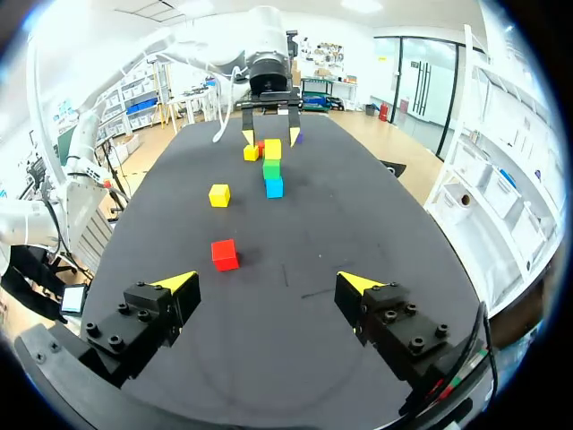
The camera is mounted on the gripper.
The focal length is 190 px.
pixel (175, 148) z-depth:
57 centimeters.
which nearer pixel (420, 202) vs pixel (322, 55):
Pixel (420, 202).
how much farther pixel (390, 99) is than pixel (278, 215):
315 centimeters.
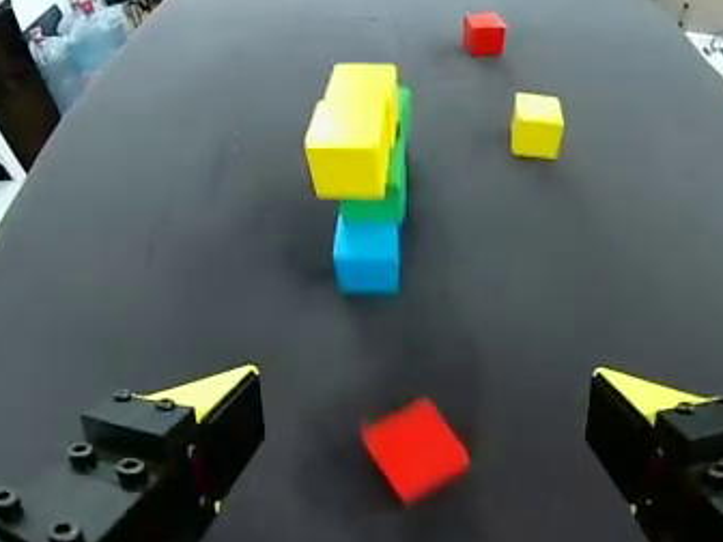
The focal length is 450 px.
pixel (121, 186) z-depth:
31 centimeters.
which nearer pixel (590, 491) vs pixel (635, 254):
Pixel (590, 491).
how much farther pixel (69, 115) is than pixel (571, 278):
15 centimeters.
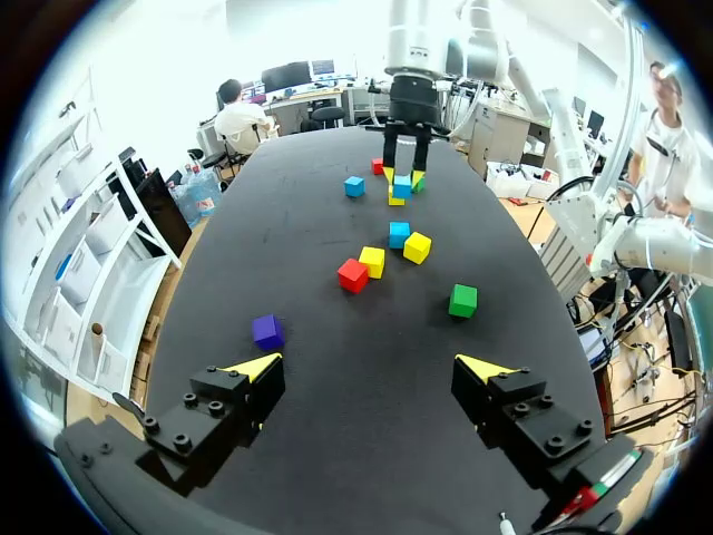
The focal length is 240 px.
pixel (320, 370) z-depth:
25 centimeters.
which nearer pixel (553, 239) vs pixel (529, 303):
Pixel (529, 303).
how much farther pixel (194, 348) is than pixel (387, 456):
8 centimeters.
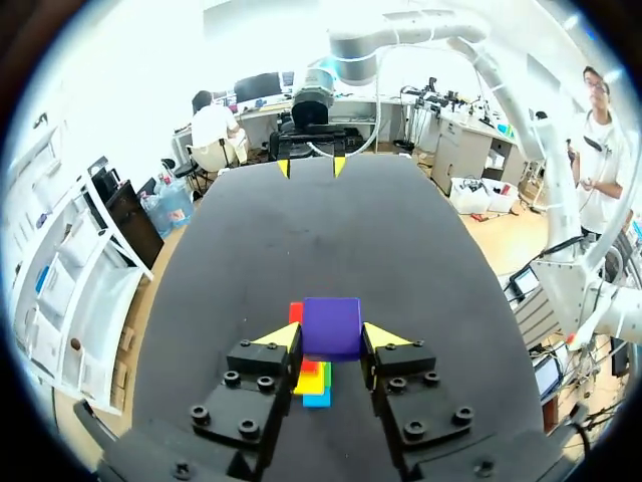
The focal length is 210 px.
pixel (438, 237) z-depth:
40 centimeters.
which nearer pixel (273, 352) vs pixel (444, 142):
Pixel (273, 352).
how much farther pixel (381, 312) is than pixel (392, 401):
24 centimeters.
